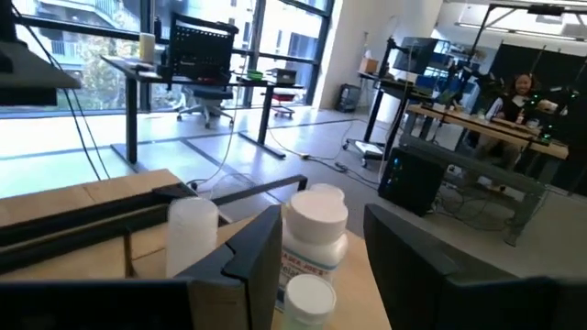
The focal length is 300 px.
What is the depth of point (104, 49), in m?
2.998
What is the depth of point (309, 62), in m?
5.230
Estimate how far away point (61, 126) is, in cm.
268.7
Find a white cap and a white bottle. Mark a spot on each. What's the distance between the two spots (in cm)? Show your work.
White cap: at (310, 294), depth ≈ 15.3 cm
White bottle: at (315, 247), depth ≈ 18.7 cm
Gap across the image ≈ 1.6 cm
Depth gap = 18.7 − 15.3 = 3.4 cm
Distance = √(gap across the image² + depth gap²) = √(1.6² + 3.4²) = 3.8 cm
